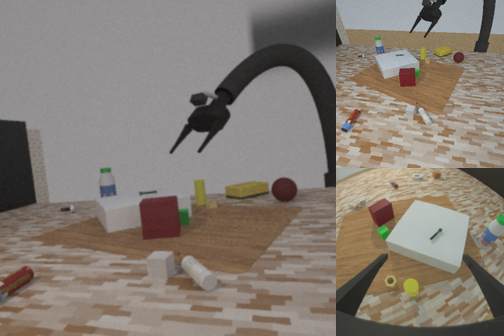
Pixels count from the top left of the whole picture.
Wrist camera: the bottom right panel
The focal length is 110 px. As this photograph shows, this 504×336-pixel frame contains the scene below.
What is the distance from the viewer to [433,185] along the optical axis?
0.49m

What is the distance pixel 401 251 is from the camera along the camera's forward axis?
0.28 meters

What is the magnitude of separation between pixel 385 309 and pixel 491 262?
317 mm

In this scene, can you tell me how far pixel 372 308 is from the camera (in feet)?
0.73

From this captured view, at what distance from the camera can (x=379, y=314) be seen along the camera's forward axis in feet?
0.72

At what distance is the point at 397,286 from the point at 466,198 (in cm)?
46.0

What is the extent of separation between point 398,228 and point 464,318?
27.7cm

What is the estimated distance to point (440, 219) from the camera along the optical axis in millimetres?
295

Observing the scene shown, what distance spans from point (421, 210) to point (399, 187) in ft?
0.88

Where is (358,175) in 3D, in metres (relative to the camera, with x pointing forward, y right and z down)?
(0.616, -0.477, -0.576)

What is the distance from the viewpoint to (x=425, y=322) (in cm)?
21.2

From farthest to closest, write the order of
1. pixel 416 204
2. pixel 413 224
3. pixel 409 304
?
pixel 416 204 → pixel 413 224 → pixel 409 304

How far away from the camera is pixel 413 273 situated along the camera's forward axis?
26.9 cm

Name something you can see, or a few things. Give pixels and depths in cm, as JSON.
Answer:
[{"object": "block", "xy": [383, 232], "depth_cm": 29.7}, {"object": "cylinder", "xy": [411, 287], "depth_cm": 18.9}, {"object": "bolt", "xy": [436, 234], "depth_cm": 26.2}, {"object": "bottle", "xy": [493, 231], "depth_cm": 24.1}, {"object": "box", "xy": [425, 227], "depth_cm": 28.1}, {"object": "nut", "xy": [389, 278], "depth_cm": 25.5}]

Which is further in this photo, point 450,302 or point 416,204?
point 416,204

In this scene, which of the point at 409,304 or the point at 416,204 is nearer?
the point at 409,304

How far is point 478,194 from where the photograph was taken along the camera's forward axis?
0.47 metres

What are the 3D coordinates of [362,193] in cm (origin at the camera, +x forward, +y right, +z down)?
(46.5, -30.5, -30.2)
